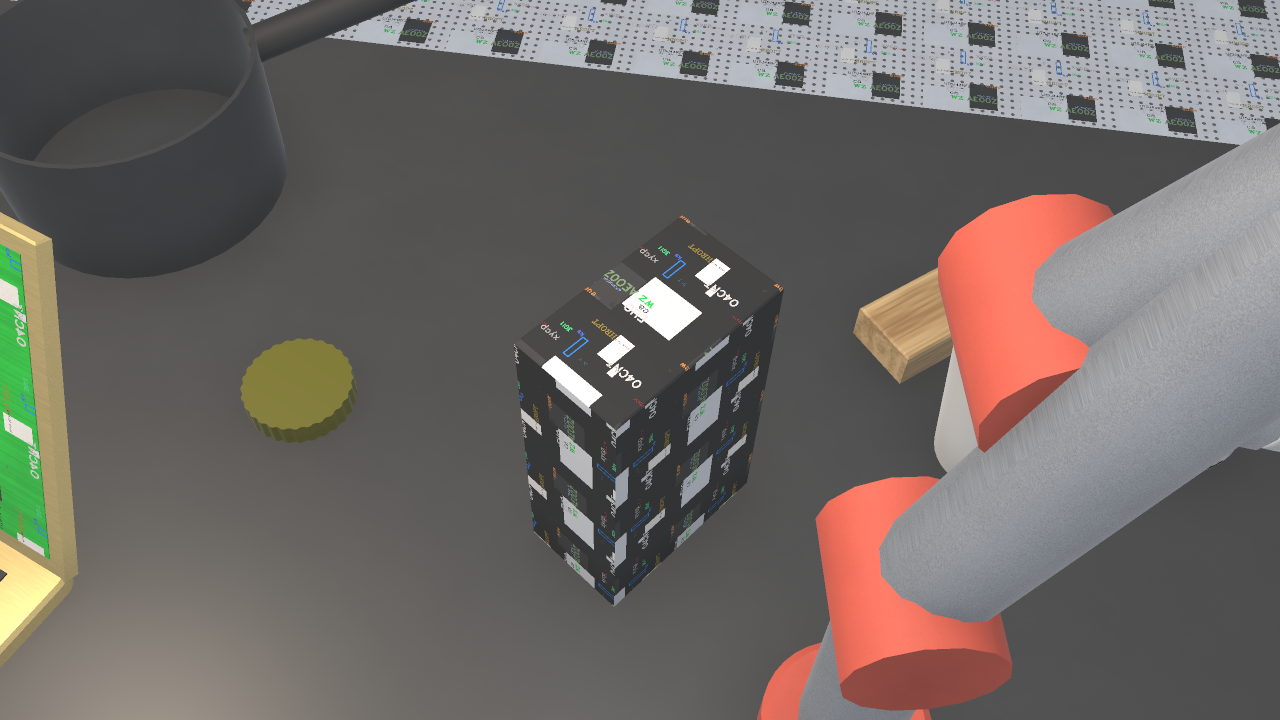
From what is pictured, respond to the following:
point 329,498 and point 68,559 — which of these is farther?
point 329,498

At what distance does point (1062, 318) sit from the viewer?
1.094 ft

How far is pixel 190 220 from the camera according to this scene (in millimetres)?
695

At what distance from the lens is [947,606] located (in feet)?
1.267

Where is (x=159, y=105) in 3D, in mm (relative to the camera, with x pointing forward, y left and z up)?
(797, 321, 170)

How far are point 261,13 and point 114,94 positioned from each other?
162.9 centimetres

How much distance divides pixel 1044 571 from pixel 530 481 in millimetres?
278

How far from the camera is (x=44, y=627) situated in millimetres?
588

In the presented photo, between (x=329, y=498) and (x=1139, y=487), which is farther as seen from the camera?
(x=329, y=498)

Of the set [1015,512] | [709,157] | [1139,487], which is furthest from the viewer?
[709,157]

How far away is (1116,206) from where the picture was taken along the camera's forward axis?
769 mm

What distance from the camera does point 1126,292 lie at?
31.2 centimetres

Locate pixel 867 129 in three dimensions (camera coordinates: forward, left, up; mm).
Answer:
(805, -153, 155)

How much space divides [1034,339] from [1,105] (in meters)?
0.651

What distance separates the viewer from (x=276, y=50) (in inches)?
28.04

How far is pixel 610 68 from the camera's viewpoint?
2.233 m

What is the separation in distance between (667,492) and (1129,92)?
1.980 m

